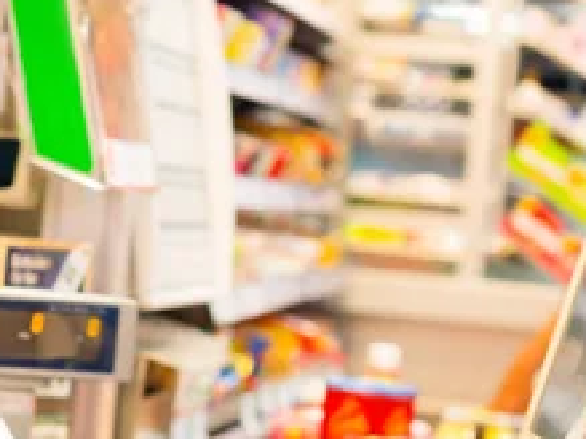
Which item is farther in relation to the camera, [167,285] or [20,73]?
[167,285]

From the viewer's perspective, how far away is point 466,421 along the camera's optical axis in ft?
13.5

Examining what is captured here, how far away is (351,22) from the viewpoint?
21.0ft

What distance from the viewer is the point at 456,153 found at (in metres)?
6.86

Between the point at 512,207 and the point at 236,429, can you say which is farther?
the point at 512,207

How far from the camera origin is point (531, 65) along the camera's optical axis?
7.31m

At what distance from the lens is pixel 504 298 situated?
5879 mm

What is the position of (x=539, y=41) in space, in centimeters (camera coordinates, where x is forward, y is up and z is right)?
(695, 73, 101)

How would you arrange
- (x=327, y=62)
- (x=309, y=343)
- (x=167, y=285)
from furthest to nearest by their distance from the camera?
(x=327, y=62) → (x=309, y=343) → (x=167, y=285)

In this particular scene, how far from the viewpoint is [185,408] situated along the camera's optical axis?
3.40 meters

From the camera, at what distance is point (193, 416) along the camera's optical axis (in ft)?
11.4

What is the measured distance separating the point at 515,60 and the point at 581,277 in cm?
504

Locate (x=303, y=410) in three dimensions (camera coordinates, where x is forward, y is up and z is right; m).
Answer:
(4.26, -0.49, 0.03)

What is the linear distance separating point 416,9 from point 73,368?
3956 mm

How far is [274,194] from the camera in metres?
4.98

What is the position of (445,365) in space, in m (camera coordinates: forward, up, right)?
(5.96, -0.52, 0.54)

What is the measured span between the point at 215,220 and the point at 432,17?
3.00m

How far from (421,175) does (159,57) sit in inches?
130

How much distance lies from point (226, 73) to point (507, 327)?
7.08ft

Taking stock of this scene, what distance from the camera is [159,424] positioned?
330cm

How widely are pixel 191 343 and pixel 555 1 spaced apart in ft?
14.3

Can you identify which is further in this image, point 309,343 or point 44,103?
point 309,343

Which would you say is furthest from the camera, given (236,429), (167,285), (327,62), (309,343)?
(327,62)
